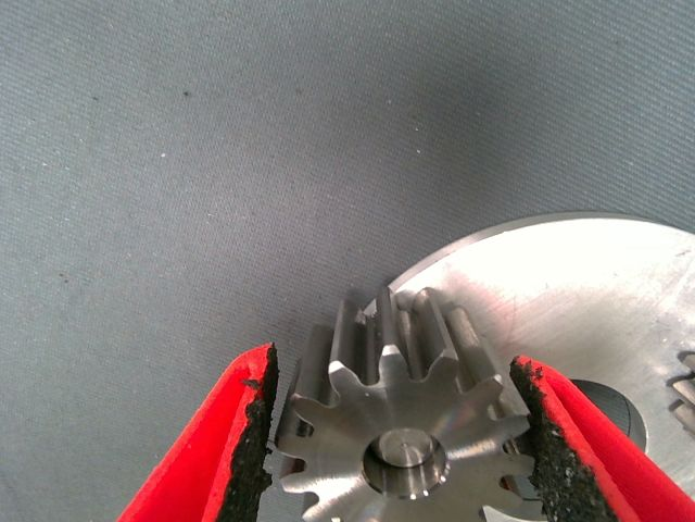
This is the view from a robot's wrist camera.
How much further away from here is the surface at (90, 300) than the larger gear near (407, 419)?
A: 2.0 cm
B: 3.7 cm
B: 3.7 cm
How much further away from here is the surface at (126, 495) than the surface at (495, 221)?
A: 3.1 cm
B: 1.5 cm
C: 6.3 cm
A: 3.1 cm
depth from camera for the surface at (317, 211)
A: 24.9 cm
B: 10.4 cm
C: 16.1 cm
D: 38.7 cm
B: 10.4 cm
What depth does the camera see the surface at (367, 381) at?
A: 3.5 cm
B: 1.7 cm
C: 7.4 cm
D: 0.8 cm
C: 7.4 cm
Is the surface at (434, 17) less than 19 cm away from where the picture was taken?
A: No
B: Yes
B: Yes
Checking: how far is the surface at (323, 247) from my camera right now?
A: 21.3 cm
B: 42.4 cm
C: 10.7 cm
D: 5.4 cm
C: 10.7 cm
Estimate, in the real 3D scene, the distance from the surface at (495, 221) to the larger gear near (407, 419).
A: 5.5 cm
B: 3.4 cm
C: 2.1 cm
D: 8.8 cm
A: 5.5 cm
